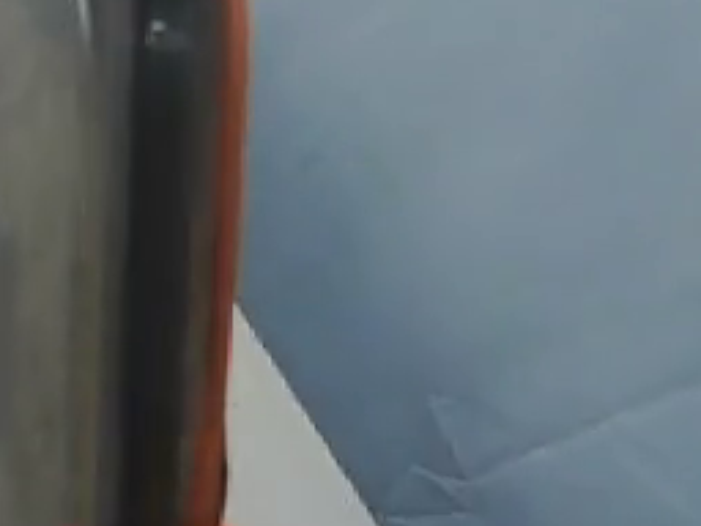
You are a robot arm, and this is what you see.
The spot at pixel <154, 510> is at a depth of 0.103 m.
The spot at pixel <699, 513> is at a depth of 0.579 m.
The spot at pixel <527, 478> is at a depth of 0.606 m.
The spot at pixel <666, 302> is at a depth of 0.551 m.
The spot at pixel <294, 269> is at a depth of 0.616 m.
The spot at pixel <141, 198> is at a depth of 0.099 m.
